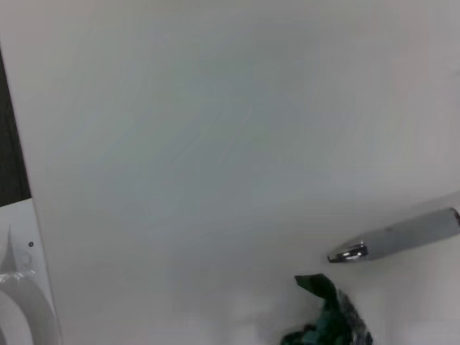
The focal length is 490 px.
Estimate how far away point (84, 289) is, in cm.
21.9
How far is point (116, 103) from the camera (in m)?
0.234
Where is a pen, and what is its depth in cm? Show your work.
Position in the image: (396, 236)
Endpoints: (389, 226), (397, 251)
Apparent span = sqrt((397 - 389)^2 + (251 - 226)^2) = 26 px
True span ≈ 1.1 cm
Distance from the camera = focal length * true span / apparent span = 490 * 1.1 / 26 = 20.7 cm
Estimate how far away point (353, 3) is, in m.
0.233
